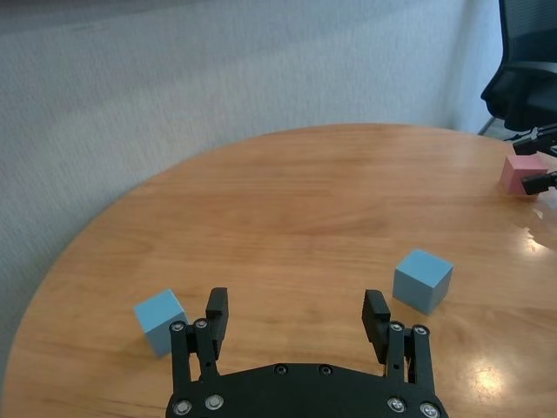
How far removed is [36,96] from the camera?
37.7 centimetres

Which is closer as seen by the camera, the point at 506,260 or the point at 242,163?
the point at 506,260

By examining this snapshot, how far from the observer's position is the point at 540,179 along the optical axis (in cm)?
32.5

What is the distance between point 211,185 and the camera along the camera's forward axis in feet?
1.523

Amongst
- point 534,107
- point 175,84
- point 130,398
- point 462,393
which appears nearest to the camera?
point 462,393

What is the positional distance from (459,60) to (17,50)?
1.595m

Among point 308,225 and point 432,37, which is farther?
point 432,37

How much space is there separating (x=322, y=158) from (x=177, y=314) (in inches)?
12.58

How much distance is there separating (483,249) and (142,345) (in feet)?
0.970

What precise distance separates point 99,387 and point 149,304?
0.063 m

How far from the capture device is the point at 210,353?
0.130 m

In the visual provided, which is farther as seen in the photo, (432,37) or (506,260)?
(432,37)

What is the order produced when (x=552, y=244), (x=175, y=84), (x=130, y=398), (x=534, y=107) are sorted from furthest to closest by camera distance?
(x=534, y=107)
(x=175, y=84)
(x=552, y=244)
(x=130, y=398)

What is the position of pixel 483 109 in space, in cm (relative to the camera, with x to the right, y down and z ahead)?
(125.6, -62.1, 203.5)

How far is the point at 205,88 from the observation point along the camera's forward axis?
540 millimetres

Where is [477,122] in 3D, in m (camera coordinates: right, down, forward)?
(1.204, -0.535, 2.010)

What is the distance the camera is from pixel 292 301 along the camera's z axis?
10.93 inches

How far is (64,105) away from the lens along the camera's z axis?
400 mm

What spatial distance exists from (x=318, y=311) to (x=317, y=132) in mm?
370

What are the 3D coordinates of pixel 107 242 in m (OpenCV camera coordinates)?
(-0.189, 0.034, 0.384)

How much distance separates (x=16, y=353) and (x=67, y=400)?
0.077 metres

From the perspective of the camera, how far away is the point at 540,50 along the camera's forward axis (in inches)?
58.62

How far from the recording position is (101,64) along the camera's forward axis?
1.368 ft
